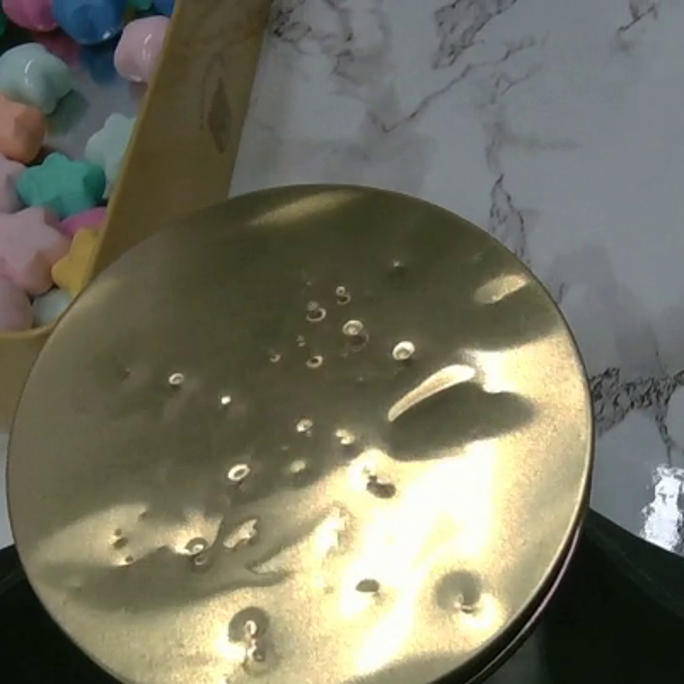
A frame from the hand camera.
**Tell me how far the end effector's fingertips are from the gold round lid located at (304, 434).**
6.2cm

